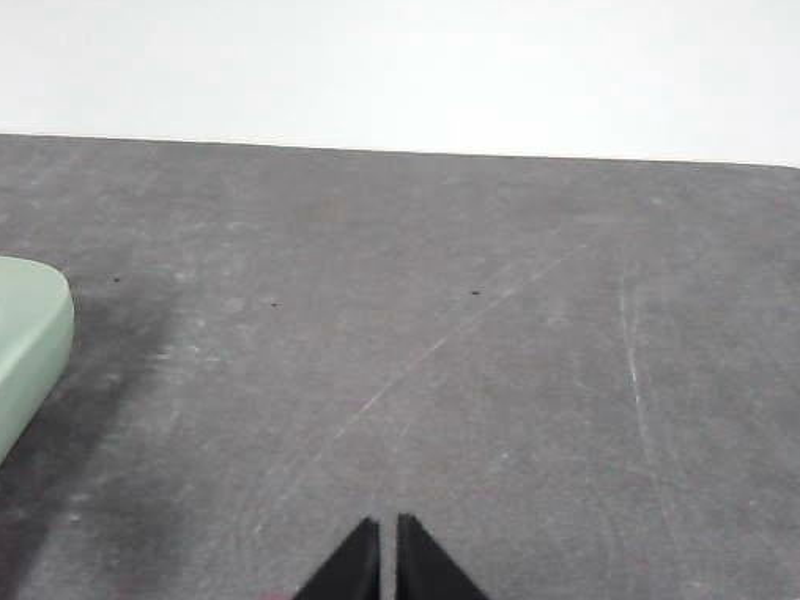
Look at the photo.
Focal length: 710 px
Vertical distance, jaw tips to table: 114 mm.
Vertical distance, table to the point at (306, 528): 0 mm.
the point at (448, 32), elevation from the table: 104 mm.
